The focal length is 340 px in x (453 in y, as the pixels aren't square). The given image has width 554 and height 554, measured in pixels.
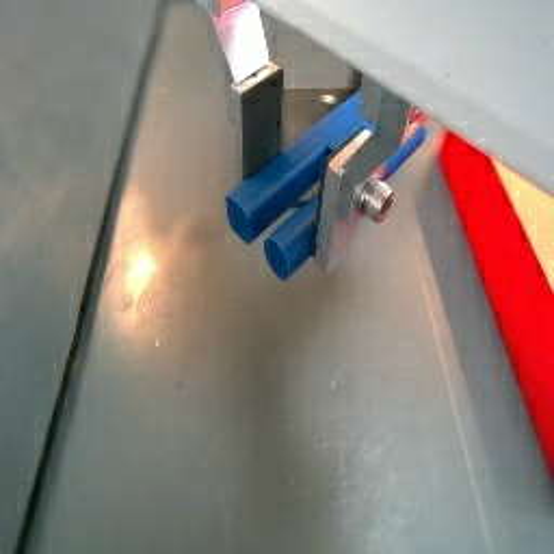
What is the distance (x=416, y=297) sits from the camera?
24.9 centimetres

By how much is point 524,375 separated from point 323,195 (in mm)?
186

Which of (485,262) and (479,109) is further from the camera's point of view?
(485,262)

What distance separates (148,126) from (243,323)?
19.3 cm

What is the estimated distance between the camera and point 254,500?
0.626 feet

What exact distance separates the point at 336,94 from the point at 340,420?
248 millimetres

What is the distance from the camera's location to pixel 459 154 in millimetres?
280

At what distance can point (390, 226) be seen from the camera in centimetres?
27.9

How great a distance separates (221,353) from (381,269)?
0.13 metres

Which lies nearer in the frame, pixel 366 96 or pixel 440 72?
pixel 440 72

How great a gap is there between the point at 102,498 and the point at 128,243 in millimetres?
141

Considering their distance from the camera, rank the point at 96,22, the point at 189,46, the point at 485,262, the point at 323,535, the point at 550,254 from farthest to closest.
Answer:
1. the point at 189,46
2. the point at 96,22
3. the point at 485,262
4. the point at 550,254
5. the point at 323,535

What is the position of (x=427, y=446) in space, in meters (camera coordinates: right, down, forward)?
(0.095, 0.076, 0.204)

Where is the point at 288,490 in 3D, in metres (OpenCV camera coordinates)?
(0.010, 0.091, 0.193)

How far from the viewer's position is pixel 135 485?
194mm

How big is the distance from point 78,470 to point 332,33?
21.5cm

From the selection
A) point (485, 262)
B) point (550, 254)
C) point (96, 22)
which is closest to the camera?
point (550, 254)

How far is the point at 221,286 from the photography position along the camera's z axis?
0.829 feet

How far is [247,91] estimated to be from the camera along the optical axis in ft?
0.42

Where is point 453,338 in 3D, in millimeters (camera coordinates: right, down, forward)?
(127, 31, 235)

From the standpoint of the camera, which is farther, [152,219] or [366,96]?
[152,219]

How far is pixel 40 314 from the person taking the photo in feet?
0.70

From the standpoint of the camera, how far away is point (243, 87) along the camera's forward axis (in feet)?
0.42
